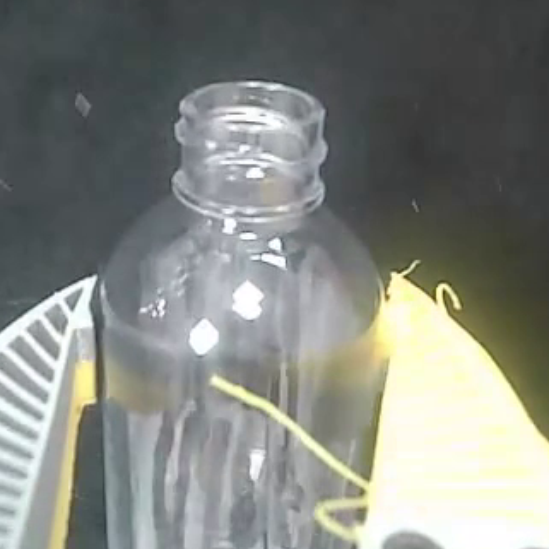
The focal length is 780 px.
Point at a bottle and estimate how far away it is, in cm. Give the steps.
Location: (238, 283)
Endpoints: (101, 348), (382, 348)
Span in pixels = 382 - 101 = 281 px
Physical span ≈ 4.1 cm
Distance from the camera = focal length · physical span / span in pixels = 780 · 4.1 / 281 = 11.4 cm
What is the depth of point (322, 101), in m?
0.17
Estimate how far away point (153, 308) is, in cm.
11.2
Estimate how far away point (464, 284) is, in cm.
17.2
